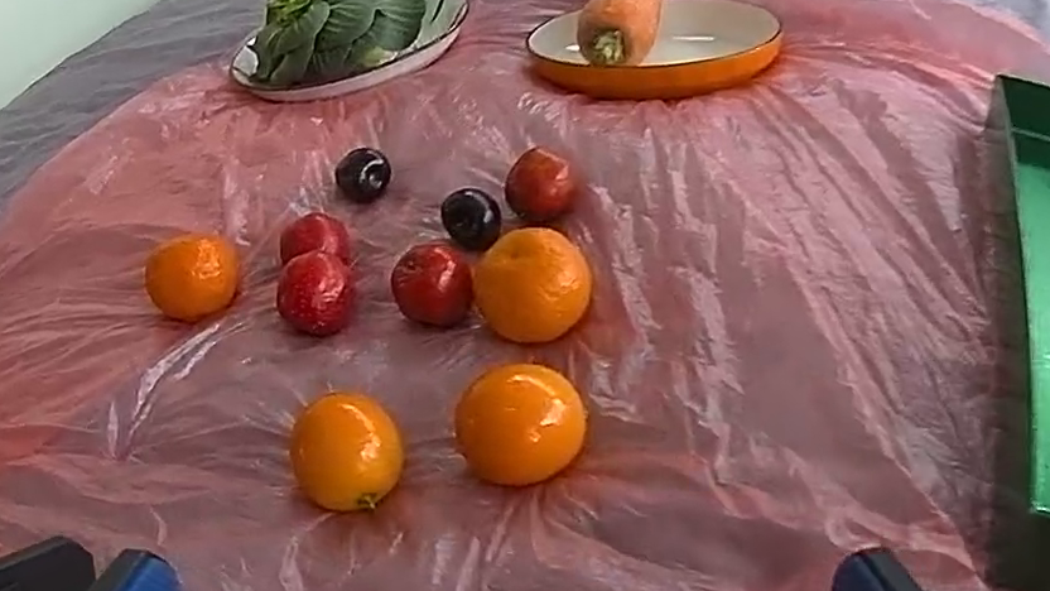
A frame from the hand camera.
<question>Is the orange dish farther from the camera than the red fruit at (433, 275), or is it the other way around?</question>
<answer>the orange dish</answer>
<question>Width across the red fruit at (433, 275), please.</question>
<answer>3.2 cm</answer>
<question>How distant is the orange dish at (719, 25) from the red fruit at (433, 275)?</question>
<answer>33.9 cm</answer>
